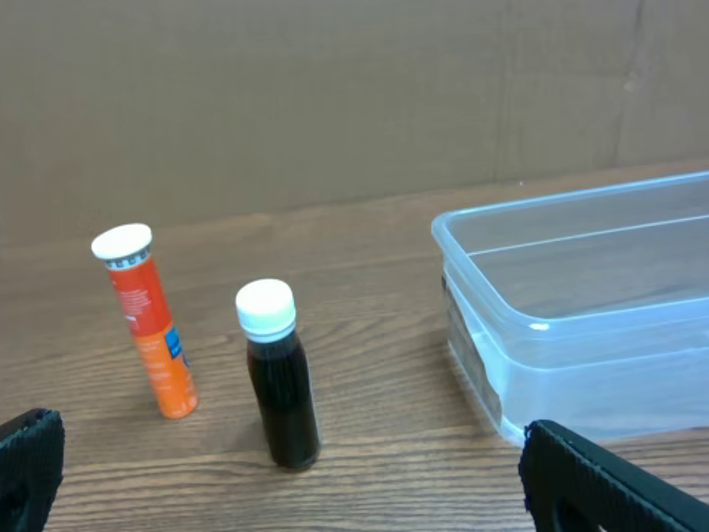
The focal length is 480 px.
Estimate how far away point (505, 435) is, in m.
0.280
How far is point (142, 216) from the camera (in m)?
0.633
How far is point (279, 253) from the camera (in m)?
0.523
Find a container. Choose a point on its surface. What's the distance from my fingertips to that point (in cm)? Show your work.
Where the fingertips would meet: pixel (286, 437), depth ≈ 9.5 cm
Container: pixel (603, 278), depth ≈ 35.7 cm
Ahead = object depth - fingertip depth = 35.7 - 9.5 = 26.2 cm
Right of the fingertips ≈ 23.5 cm
Down from the fingertips ≈ -2.6 cm
Total distance = sqrt(ahead^2 + right^2 + down^2) = sqrt(26.2^2 + 23.5^2 + (-2.6)^2) = 35.3 cm
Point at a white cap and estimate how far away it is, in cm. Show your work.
Pixel: (265, 297)
Edges: (260, 279), (271, 340)
Span in the image = sqrt((271 - 260)^2 + (340 - 279)^2) = 62 px
Real span ≈ 3.3 cm
Depth = focal length * real span / span in the image = 480 * 3.3 / 62 = 25.5 cm
